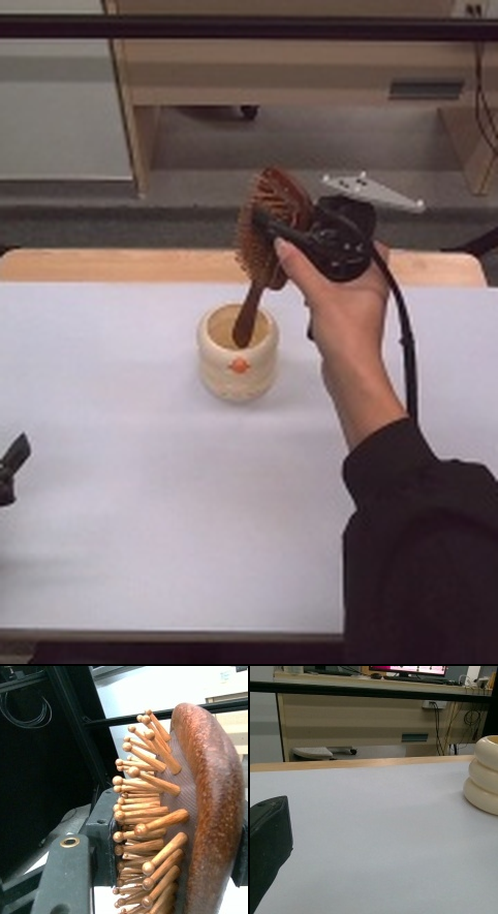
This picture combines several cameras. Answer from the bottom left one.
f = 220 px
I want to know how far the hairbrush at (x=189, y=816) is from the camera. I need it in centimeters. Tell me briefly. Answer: The distance from the camera to the hairbrush at (x=189, y=816) is 7.9 centimeters.
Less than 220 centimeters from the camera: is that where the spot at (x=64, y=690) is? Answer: yes
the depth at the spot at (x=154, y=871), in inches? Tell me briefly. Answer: Relative to the camera, the spot at (x=154, y=871) sits at a depth of 3.1 inches.
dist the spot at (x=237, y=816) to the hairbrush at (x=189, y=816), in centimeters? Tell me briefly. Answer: The distance from the spot at (x=237, y=816) to the hairbrush at (x=189, y=816) is 2.0 centimeters.
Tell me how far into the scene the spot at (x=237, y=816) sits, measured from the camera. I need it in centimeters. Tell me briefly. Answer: The spot at (x=237, y=816) appears at a camera distance of 6.1 centimeters.
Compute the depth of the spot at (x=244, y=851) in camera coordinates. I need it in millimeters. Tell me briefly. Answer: In this image, the depth of the spot at (x=244, y=851) is roughly 77 millimeters.
